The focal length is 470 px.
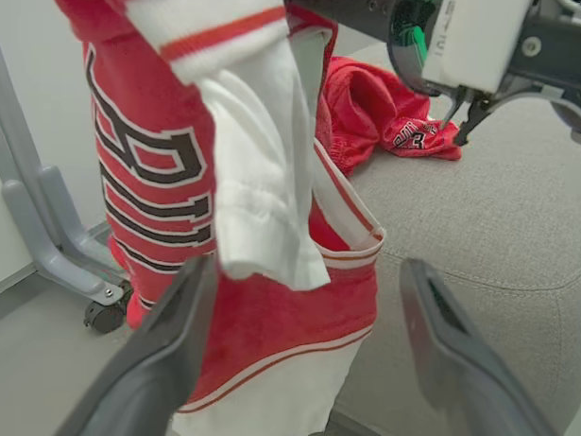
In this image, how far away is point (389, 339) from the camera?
42.5 cm

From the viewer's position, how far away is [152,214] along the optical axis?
0.153 metres

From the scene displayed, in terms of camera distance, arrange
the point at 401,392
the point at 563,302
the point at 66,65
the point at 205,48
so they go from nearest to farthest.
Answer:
the point at 205,48 → the point at 563,302 → the point at 401,392 → the point at 66,65

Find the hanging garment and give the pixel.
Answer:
(264, 339)

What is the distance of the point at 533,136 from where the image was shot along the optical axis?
0.543m

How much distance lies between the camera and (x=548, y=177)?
47.5 centimetres

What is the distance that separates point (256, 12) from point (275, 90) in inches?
0.72

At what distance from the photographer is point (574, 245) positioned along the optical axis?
40.9cm

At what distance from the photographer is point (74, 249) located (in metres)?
0.871

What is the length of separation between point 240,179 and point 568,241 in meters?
0.403

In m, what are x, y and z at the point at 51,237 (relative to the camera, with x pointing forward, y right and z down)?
(0.861, -0.445, 0.037)

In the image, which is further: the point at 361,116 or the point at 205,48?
the point at 361,116

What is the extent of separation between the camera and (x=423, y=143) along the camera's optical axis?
501 millimetres

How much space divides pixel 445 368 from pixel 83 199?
94.2cm

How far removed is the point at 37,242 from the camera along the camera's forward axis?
834mm

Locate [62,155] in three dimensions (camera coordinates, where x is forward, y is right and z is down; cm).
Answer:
(85.4, -41.6, -11.5)

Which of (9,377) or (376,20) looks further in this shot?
(9,377)

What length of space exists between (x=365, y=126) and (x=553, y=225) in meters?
0.202
